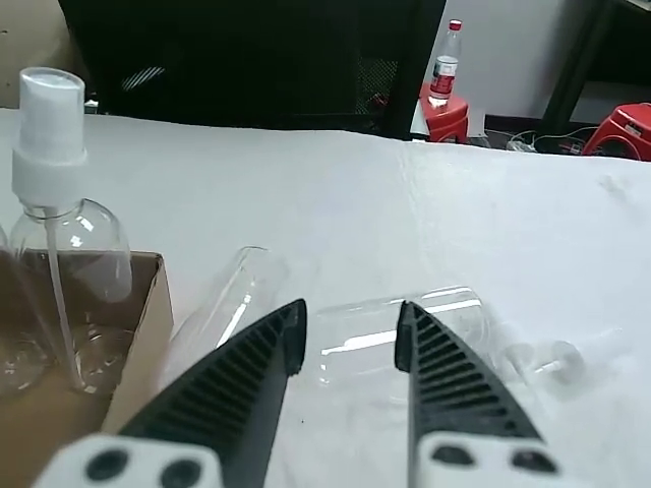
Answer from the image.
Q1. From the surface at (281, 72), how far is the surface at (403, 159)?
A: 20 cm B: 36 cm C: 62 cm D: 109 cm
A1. A

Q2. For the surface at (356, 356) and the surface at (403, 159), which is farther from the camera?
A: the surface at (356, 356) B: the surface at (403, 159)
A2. B

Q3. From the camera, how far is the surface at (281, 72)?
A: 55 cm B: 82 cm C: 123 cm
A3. A

